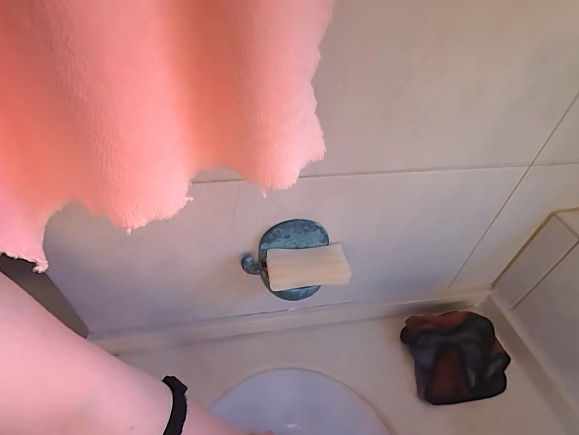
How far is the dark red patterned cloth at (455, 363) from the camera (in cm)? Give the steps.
Edges: (411, 356), (510, 356)
Actual size ≈ 16.0 cm
Size in pixels = 510 − 411 = 99 px
Focal length ≈ 320 px
Depth = focal length × actual size ÷ size in pixels = 320 × 16.0 ÷ 99 = 51.7 cm
